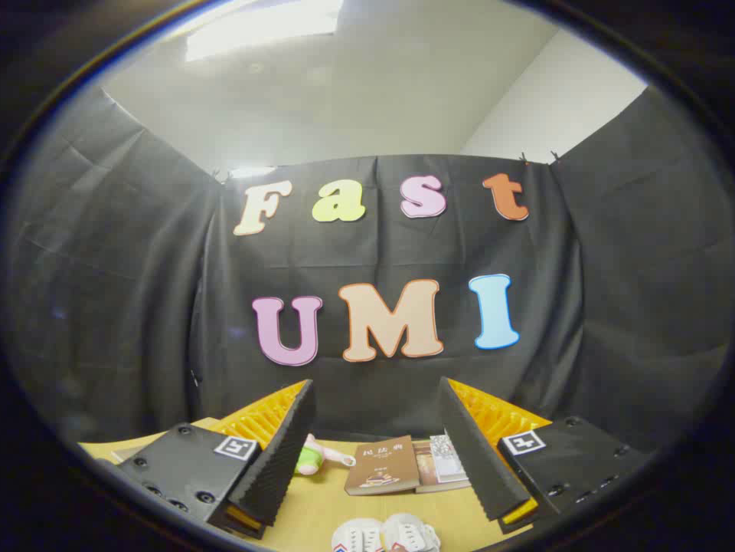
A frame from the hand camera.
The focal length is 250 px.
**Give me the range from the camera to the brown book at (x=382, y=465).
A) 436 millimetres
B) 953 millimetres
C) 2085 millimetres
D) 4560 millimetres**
A

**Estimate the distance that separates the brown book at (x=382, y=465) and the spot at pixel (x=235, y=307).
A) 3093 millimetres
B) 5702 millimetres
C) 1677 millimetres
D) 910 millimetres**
D

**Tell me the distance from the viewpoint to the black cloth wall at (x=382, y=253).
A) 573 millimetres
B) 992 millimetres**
B

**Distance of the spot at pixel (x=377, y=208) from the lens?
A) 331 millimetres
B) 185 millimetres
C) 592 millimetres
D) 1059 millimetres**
D

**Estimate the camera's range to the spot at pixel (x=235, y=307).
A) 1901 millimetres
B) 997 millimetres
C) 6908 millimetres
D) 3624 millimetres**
B

